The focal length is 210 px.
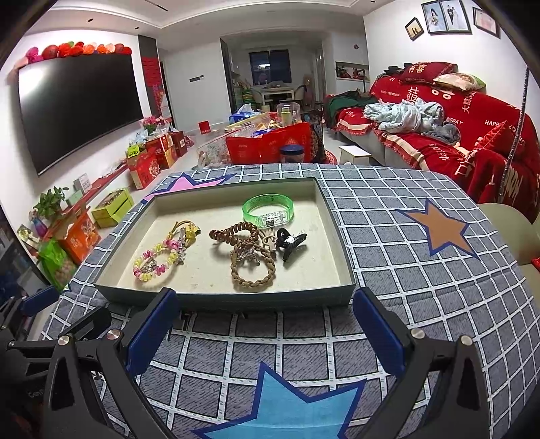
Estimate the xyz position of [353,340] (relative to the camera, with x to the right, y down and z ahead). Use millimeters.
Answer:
(77, 95, 150)

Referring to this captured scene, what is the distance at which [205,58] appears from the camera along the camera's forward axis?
10.600 ft

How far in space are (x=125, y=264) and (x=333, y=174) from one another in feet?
1.338

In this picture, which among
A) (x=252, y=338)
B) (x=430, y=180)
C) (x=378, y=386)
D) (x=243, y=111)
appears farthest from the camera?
(x=243, y=111)

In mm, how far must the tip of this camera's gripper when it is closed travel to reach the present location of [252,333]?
69

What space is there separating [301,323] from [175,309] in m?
0.116

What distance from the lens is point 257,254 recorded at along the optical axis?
0.793 feet

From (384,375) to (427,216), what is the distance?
0.263 m

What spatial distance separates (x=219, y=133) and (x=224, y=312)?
0.904 m

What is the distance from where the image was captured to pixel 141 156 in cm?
183.9

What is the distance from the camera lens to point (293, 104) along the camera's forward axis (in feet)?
3.587

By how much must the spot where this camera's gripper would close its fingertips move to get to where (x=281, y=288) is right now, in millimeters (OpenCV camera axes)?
(16, 21, 73)

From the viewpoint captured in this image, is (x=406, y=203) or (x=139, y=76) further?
(x=139, y=76)

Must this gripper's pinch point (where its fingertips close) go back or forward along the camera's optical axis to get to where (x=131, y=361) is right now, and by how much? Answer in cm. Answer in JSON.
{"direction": "back", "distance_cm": 7.5}

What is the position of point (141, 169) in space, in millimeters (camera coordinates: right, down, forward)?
(-1313, -657, 1883)

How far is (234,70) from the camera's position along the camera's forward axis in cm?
427.8

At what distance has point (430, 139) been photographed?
0.919 metres

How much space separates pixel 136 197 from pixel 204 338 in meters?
2.082

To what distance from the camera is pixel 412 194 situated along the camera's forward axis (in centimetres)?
31.8

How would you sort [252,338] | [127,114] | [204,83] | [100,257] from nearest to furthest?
1. [252,338]
2. [100,257]
3. [127,114]
4. [204,83]

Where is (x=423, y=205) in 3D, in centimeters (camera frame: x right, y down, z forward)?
(28.0, -4.4, 28.7)

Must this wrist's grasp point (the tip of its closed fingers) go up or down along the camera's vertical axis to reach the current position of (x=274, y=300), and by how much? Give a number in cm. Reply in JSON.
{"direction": "down", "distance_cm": 2.2}

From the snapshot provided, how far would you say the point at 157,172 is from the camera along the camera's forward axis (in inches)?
85.24

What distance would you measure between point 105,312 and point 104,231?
175.5cm

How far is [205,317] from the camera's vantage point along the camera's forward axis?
0.185m

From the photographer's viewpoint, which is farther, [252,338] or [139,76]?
[139,76]

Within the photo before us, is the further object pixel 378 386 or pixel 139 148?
pixel 139 148
